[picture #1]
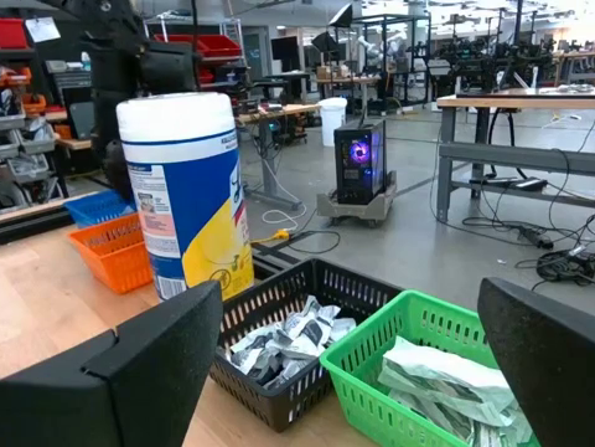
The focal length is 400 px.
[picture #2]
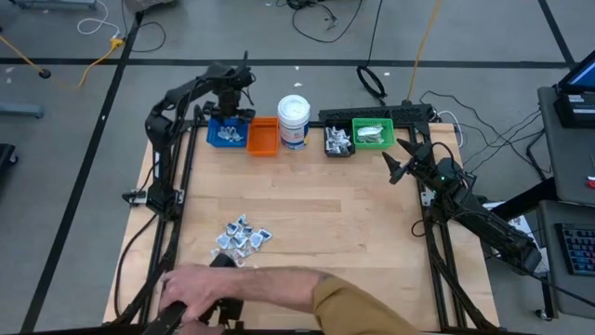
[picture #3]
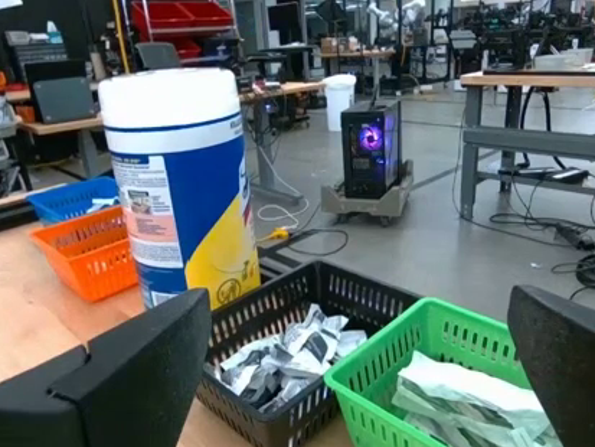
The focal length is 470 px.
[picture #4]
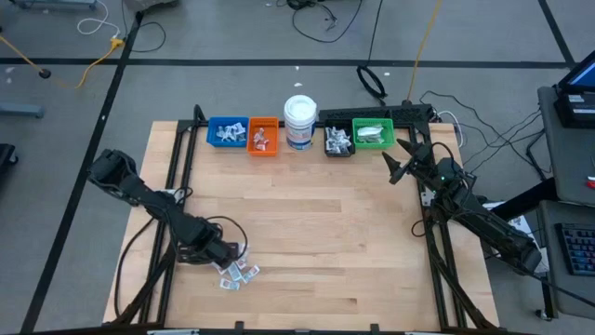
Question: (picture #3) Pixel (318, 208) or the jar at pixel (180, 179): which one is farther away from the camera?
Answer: Pixel (318, 208).

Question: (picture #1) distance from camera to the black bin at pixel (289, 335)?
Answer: 32 cm.

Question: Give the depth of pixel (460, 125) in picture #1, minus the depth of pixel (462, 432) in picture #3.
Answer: 253 cm.

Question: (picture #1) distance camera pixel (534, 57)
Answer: 258 cm.

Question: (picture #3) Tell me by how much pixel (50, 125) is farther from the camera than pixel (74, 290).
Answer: 147 cm.

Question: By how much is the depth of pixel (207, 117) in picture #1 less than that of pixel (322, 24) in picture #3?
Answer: 430 cm.

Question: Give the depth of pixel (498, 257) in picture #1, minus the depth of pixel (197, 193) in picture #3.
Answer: 186 cm.

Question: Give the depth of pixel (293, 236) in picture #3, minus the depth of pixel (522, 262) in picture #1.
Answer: 43 cm.

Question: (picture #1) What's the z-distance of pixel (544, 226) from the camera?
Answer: 253 cm.

